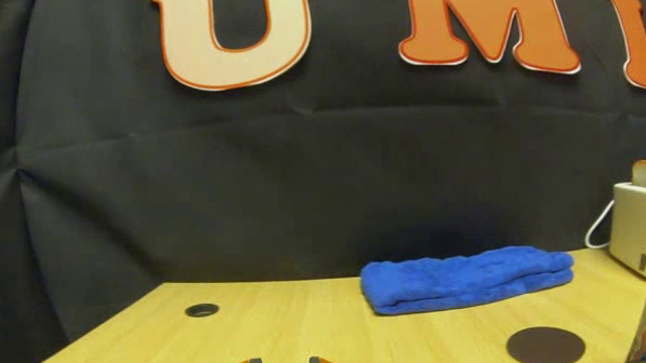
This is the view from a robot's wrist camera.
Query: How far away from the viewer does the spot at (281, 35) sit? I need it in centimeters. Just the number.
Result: 55.8
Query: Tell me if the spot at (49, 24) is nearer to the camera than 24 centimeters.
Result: no
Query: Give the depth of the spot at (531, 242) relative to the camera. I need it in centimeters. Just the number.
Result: 58.3
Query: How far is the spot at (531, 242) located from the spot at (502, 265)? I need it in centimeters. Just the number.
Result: 15.2
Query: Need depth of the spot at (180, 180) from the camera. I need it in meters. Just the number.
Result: 0.591
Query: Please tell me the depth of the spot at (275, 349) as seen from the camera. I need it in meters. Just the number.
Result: 0.362
